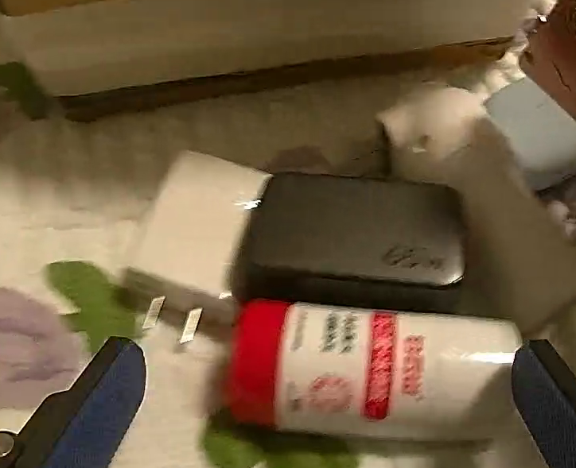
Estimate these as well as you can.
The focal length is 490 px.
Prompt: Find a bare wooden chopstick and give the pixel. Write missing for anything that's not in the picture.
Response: missing

Prompt: Locate a black power bank with one point. Write missing for anything that's not in the picture.
Response: column 355, row 234

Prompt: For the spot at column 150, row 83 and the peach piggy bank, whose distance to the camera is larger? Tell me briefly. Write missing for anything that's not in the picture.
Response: missing

